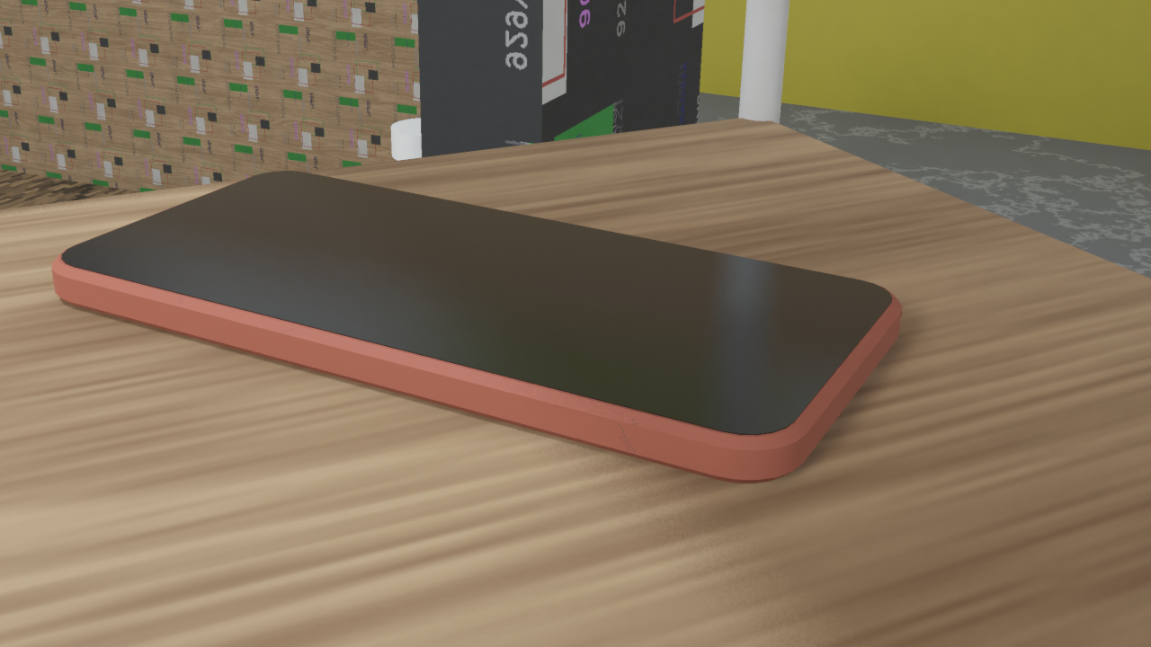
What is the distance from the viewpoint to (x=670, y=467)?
20.5cm

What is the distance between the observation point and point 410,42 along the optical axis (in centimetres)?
340.0

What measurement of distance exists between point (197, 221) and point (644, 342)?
0.352ft

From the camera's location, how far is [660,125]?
0.642 meters

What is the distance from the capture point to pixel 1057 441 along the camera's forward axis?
0.707 feet

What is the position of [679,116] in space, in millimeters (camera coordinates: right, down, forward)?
(52, -103, 665)

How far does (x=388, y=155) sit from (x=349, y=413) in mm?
3392

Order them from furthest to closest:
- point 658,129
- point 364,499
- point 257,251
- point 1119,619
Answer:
point 658,129, point 257,251, point 364,499, point 1119,619

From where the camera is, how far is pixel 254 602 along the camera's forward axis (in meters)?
0.171

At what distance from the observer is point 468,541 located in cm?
18.5

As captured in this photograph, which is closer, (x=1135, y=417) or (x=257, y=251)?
(x=1135, y=417)

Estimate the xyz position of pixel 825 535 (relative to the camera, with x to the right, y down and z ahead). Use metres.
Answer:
(0.035, 0.030, 0.189)

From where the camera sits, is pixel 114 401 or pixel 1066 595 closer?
pixel 1066 595

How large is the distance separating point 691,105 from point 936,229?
38.2cm

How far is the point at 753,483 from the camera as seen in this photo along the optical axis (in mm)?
201

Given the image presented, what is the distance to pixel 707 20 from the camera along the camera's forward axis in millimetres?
1294

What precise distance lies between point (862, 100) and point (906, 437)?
1087mm

